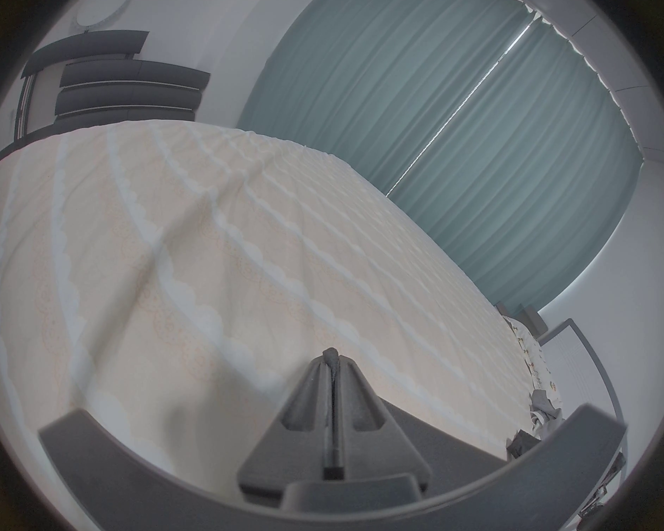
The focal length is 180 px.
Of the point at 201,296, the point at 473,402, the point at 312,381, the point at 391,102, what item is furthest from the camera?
the point at 391,102

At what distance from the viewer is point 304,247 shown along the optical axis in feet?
0.70

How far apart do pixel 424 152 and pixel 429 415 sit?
4.680 ft

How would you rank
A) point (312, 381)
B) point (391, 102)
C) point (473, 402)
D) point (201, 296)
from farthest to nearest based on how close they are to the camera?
1. point (391, 102)
2. point (473, 402)
3. point (201, 296)
4. point (312, 381)

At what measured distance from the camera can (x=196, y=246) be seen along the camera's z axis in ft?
0.42

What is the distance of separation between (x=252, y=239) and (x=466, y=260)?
1549 millimetres

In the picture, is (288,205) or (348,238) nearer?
(288,205)

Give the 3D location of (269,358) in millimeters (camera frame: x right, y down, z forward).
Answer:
(-41, 61, 108)

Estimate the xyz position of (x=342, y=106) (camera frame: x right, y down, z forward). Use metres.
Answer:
(0.080, -1.220, 1.138)

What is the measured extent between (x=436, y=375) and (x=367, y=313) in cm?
12.7

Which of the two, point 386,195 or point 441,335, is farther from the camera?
point 386,195

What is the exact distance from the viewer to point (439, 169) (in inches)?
42.41

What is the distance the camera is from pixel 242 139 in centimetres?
34.5

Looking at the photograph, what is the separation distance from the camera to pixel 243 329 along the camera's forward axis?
11.2 centimetres

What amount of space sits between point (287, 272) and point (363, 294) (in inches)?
3.75

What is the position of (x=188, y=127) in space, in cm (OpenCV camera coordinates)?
(-27.4, -26.5, 24.0)

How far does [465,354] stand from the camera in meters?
0.28

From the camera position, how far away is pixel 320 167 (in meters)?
0.55

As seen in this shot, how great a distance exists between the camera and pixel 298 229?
23.1 centimetres

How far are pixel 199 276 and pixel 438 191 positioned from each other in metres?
1.43

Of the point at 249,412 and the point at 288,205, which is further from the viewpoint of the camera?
the point at 288,205

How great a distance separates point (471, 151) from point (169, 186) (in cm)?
152.9

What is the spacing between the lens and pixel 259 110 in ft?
4.49
